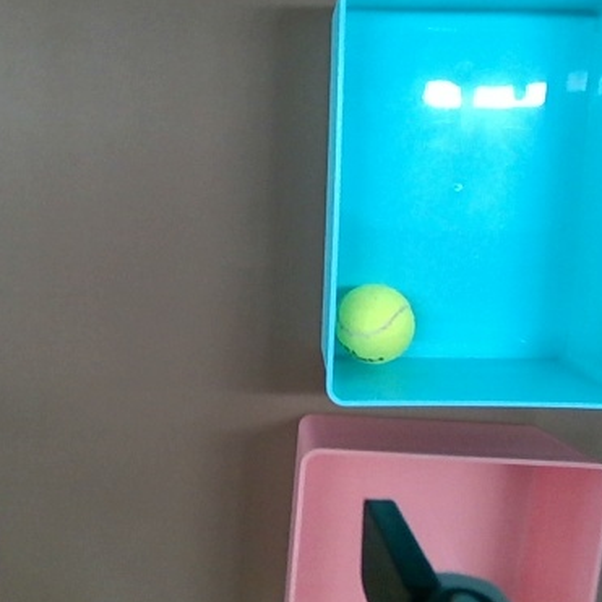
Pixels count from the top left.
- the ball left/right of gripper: right
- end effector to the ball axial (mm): 343
